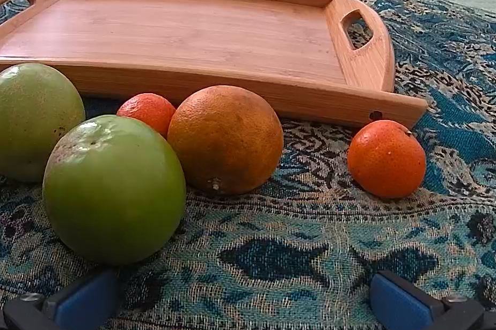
Straight-line distance, the orange located at (387, 162) to the wooden tray located at (124, 36): 24 cm.
Of the green fruit located at (112, 181) and the wooden tray, the lower depth value goes to the green fruit.
The real-world width of the orange located at (387, 162) is close to 4 cm.
